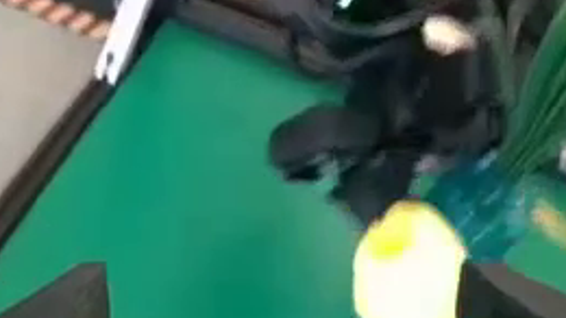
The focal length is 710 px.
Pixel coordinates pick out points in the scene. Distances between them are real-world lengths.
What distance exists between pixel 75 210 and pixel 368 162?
23.2cm

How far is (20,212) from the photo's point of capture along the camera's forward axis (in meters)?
0.500

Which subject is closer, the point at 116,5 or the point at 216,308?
the point at 216,308

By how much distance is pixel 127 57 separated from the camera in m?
0.627

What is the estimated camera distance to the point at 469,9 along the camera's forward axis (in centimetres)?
40.8

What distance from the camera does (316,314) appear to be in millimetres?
519

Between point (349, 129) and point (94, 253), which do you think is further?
point (94, 253)

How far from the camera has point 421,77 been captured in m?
0.417

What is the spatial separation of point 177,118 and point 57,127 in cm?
10.4

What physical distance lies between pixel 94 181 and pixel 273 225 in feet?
0.475

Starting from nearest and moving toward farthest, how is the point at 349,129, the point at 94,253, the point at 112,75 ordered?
the point at 349,129 < the point at 94,253 < the point at 112,75

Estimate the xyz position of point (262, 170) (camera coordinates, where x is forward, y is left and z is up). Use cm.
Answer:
(59.9, 1.9, -1.0)

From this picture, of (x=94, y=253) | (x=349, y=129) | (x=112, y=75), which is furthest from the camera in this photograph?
(x=112, y=75)

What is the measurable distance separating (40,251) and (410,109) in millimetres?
270

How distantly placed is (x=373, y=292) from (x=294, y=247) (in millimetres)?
361

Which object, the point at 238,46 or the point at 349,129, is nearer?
the point at 349,129

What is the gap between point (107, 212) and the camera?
52.5 centimetres

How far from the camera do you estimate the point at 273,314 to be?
0.508 meters

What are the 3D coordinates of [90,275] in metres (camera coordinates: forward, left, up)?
(0.096, 0.027, -0.016)

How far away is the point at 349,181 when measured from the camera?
16.71 inches

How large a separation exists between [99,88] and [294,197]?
0.195 m

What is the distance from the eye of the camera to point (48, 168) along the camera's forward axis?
1.755 feet

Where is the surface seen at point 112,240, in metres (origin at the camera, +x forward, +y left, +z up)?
(0.510, 0.127, -0.060)
